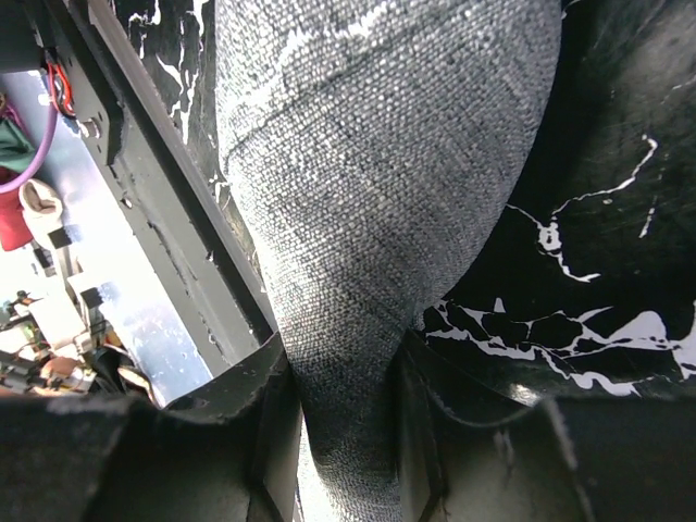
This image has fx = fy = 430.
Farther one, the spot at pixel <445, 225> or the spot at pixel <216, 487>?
spot at pixel <445, 225>

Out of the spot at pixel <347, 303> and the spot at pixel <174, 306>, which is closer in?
spot at pixel <347, 303>

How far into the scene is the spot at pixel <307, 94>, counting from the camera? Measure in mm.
70

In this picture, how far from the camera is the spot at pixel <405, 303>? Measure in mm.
95

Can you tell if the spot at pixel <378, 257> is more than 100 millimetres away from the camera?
no

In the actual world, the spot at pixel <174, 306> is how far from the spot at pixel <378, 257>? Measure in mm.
295

